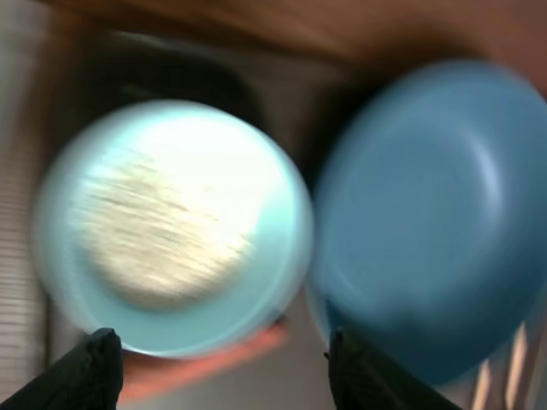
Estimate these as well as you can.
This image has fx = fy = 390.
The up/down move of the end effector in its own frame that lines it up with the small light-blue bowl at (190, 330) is 3.0 inches down.
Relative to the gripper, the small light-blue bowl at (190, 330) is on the left.
